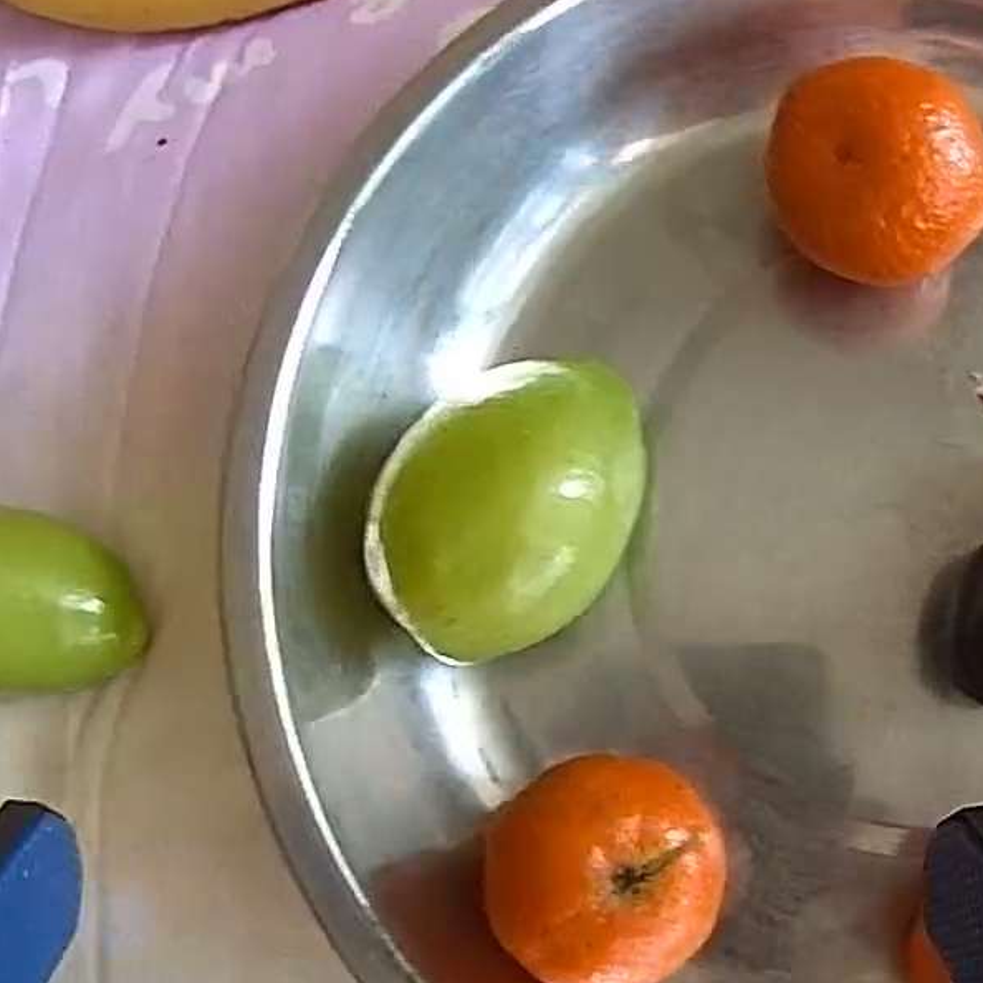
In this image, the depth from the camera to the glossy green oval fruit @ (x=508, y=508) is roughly 15 cm.
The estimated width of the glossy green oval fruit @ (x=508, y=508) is 5 cm.
